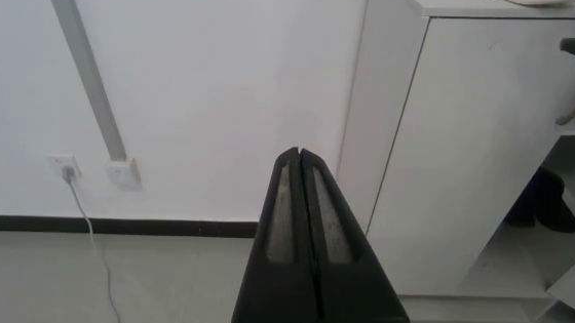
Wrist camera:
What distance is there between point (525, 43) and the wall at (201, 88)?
560 millimeters
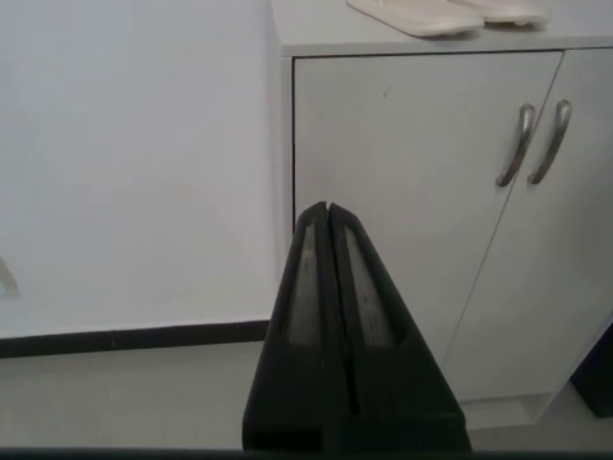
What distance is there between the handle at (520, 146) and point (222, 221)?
503 millimeters
